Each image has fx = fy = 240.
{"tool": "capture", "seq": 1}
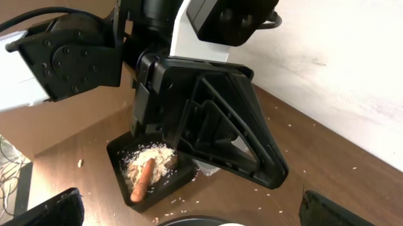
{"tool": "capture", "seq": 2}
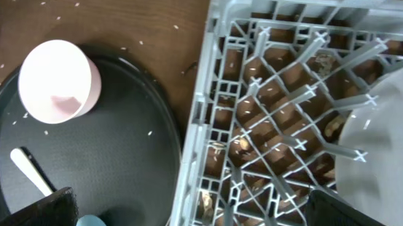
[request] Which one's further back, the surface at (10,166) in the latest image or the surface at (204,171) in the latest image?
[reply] The surface at (10,166) in the latest image
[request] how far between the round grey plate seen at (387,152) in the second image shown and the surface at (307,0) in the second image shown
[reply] 0.179m
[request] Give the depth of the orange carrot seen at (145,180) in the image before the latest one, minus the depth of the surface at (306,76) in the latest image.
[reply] 0.272m
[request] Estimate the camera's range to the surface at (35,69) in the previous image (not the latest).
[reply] 0.195m
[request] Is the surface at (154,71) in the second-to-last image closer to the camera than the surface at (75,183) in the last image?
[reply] Yes
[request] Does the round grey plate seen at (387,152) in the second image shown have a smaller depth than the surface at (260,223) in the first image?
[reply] Yes
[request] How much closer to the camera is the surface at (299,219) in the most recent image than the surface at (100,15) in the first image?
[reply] 0.396m
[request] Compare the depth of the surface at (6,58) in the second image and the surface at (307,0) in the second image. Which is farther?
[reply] The surface at (6,58) in the second image
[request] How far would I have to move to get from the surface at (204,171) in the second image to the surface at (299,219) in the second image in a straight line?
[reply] 0.135m
